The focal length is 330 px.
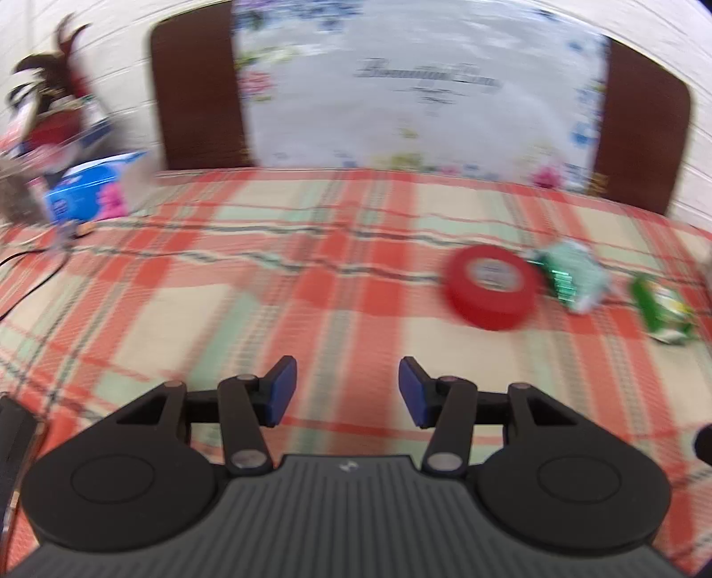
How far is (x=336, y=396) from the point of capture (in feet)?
0.546

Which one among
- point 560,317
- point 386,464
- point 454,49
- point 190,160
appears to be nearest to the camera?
point 386,464

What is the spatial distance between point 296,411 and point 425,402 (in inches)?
3.37

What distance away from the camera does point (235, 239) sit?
273mm

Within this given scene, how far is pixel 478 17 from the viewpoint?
0.863ft

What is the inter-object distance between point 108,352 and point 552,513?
243 millimetres

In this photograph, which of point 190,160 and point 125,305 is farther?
point 190,160

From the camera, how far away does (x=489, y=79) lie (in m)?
0.310

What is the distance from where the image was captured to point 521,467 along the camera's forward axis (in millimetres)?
53

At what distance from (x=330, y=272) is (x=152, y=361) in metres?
0.136

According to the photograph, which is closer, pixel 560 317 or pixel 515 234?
pixel 560 317

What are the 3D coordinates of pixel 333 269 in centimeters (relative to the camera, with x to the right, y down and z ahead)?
(-1.0, -1.2, 24.1)

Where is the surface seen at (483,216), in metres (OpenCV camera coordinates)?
(0.132, -0.067, 0.296)

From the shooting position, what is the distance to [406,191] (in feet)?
1.102

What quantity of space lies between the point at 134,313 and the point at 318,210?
185 mm

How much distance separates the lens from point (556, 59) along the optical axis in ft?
0.886

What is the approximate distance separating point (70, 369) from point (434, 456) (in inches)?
9.33

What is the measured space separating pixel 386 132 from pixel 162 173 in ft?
1.116

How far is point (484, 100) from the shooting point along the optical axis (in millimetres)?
328

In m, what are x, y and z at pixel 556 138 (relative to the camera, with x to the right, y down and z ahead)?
(0.271, -0.192, 0.334)

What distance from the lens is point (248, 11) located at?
29.0 centimetres

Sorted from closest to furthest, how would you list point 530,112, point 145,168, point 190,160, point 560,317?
point 560,317, point 530,112, point 145,168, point 190,160
